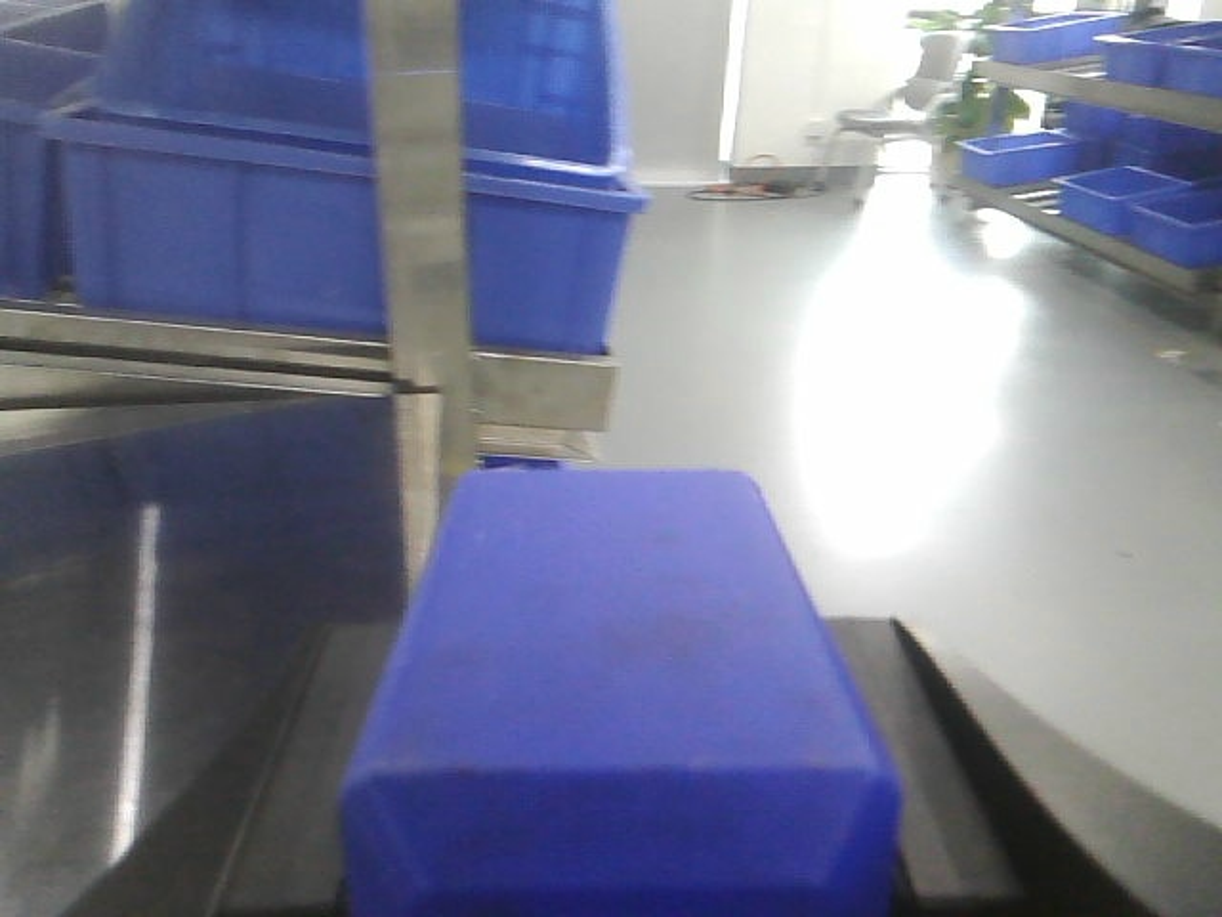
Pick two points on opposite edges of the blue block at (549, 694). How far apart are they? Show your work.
Real size ≈ 4.0 cm
Edges: (377, 694), (858, 694)
Apparent size = 858 - 377 = 481 px
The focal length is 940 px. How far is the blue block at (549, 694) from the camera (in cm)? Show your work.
Depth = focal length · real size / apparent size = 940 · 4.0 / 481 = 7.8 cm
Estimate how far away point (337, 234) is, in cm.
77.0
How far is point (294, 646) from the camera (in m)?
0.440
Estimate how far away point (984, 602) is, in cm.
167.5
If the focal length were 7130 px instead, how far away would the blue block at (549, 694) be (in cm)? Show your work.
Depth = focal length · real size / apparent size = 7130 · 4.0 / 481 = 59.3 cm
